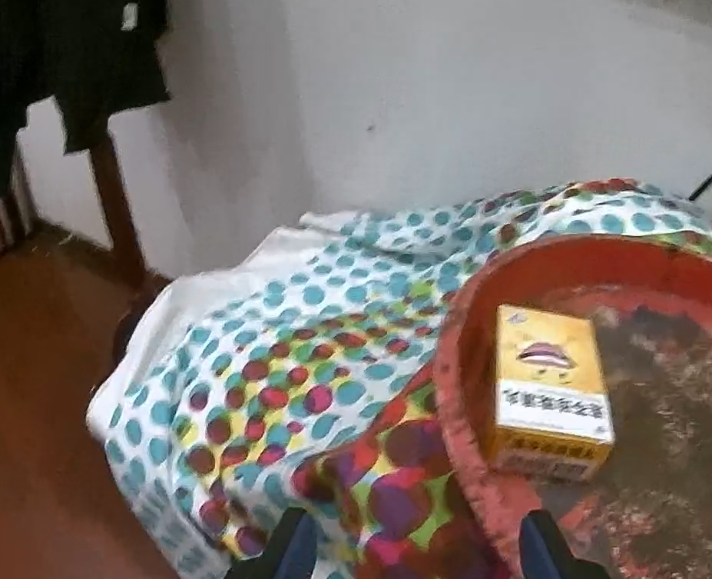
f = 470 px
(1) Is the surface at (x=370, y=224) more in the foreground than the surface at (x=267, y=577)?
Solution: no
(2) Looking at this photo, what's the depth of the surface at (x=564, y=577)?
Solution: 73 mm
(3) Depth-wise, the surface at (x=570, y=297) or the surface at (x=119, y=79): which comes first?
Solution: the surface at (x=570, y=297)
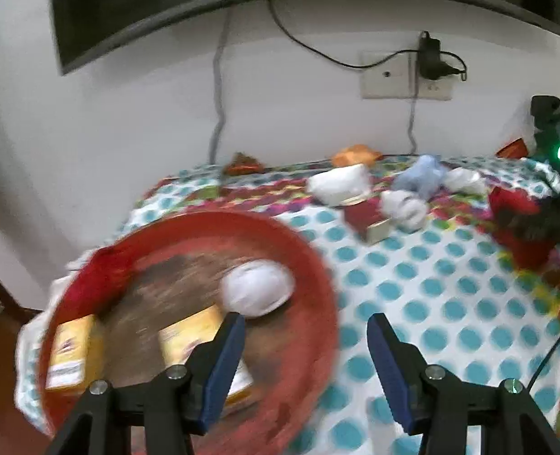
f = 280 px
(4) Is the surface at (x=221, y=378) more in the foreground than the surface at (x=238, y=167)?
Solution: yes
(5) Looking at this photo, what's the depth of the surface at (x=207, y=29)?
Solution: 375 mm
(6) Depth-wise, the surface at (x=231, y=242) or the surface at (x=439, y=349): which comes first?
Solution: the surface at (x=439, y=349)
